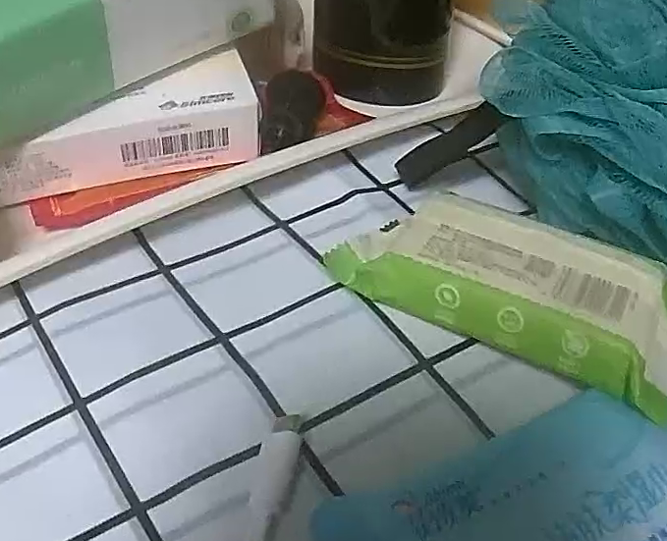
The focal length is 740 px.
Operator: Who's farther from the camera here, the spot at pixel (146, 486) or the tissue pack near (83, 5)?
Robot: The tissue pack near (83, 5).
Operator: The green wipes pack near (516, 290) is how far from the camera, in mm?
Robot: 206 mm.
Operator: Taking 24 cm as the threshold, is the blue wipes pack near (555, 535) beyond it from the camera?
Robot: No.
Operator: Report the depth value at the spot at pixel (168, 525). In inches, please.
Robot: 6.6 in.
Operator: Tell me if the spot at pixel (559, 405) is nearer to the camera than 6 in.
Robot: No.
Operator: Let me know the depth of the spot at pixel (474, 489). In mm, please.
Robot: 168 mm.
